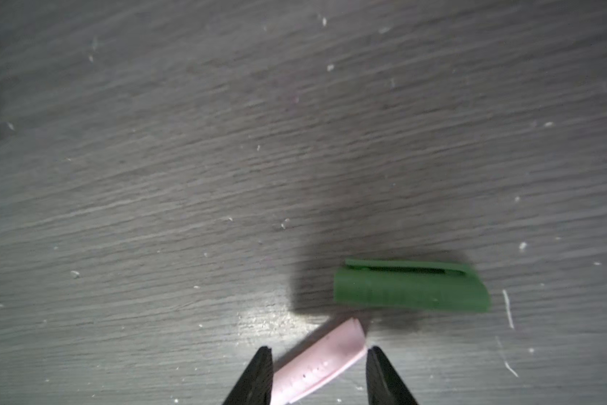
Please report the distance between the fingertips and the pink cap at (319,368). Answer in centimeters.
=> 1.3 centimeters
